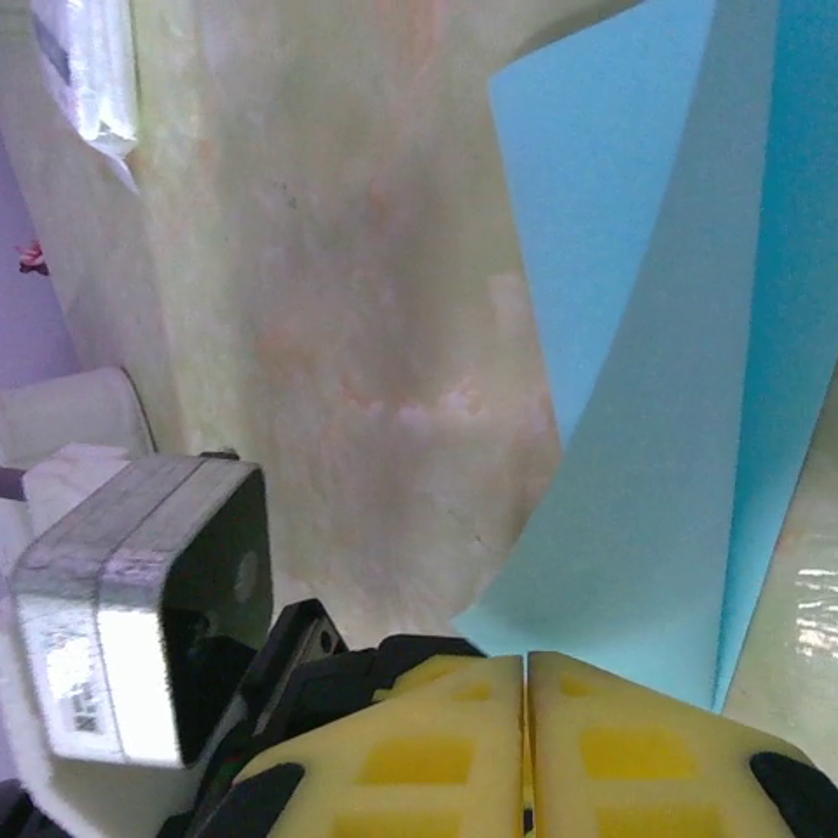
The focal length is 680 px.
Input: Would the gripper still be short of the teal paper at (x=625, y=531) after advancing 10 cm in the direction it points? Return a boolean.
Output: false
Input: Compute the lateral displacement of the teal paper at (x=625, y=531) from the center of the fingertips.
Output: right 21 mm
